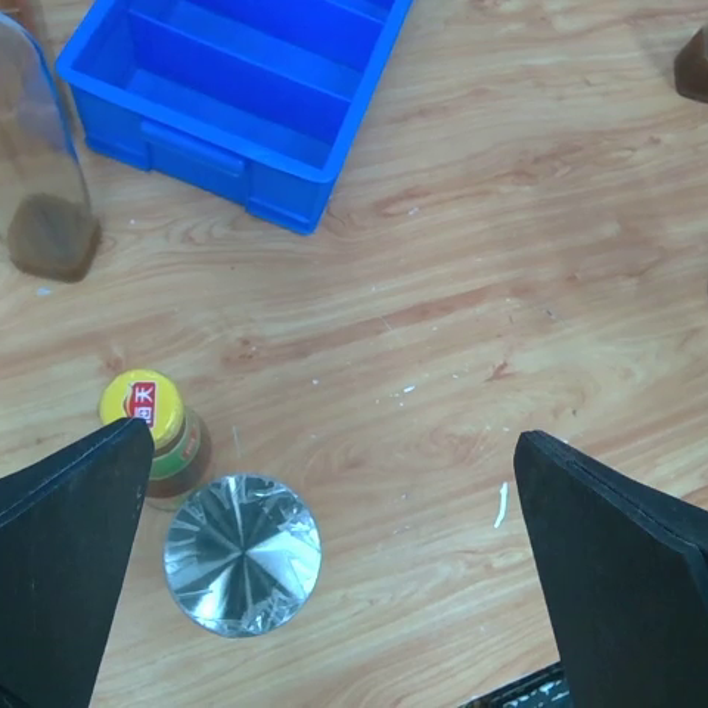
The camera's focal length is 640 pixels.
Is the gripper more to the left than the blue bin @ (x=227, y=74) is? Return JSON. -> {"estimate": false}
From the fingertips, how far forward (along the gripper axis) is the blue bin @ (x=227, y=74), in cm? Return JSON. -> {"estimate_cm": 39.6}
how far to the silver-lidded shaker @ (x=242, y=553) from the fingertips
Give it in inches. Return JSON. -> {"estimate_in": 5.7}
